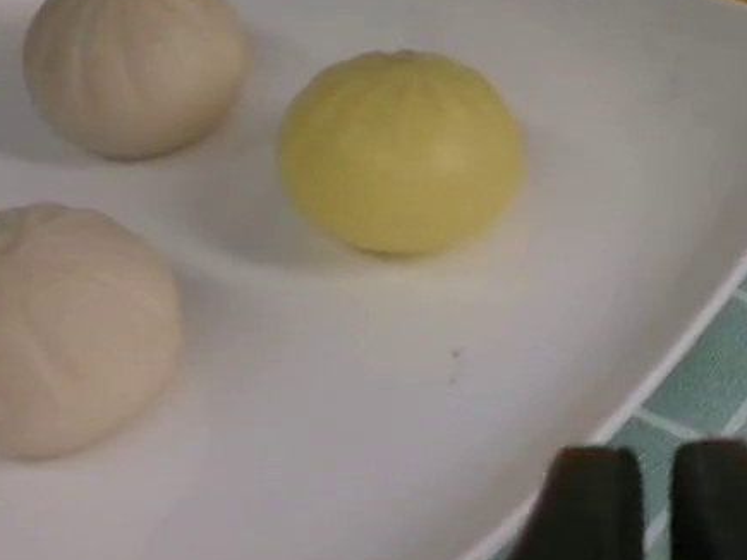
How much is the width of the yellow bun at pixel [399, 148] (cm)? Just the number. 5.5
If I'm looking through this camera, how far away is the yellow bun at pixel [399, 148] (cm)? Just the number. 33.6
